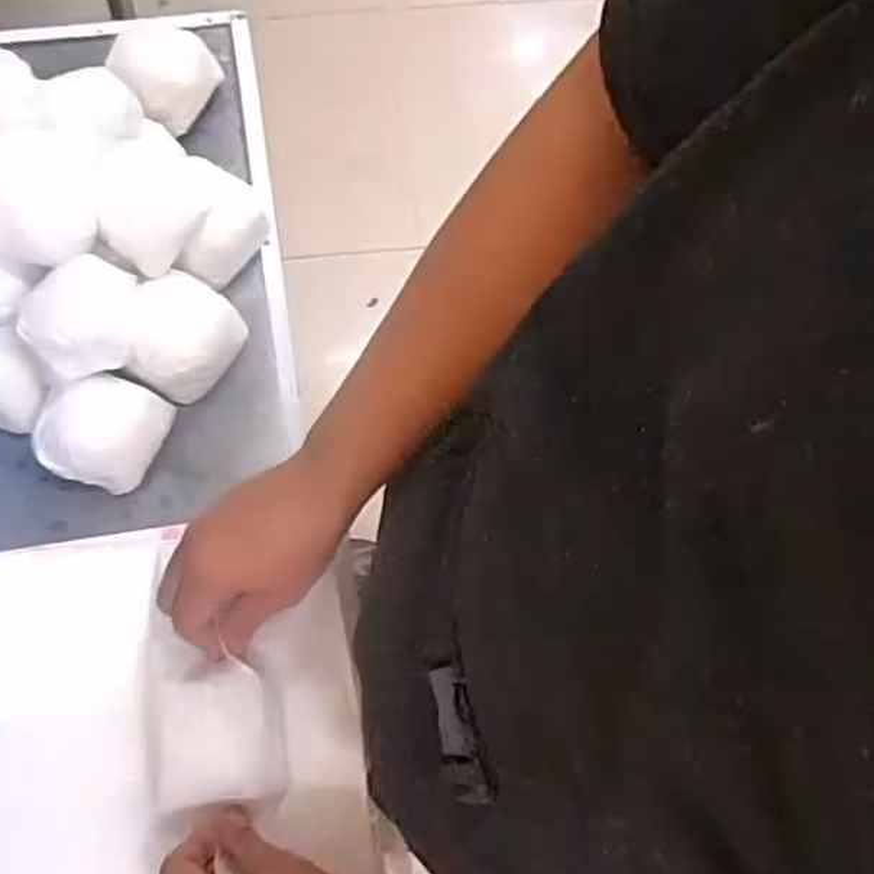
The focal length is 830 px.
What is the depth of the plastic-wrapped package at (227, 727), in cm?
49.5
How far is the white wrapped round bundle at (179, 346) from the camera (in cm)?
58.3
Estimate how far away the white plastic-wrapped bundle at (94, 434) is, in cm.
55.0
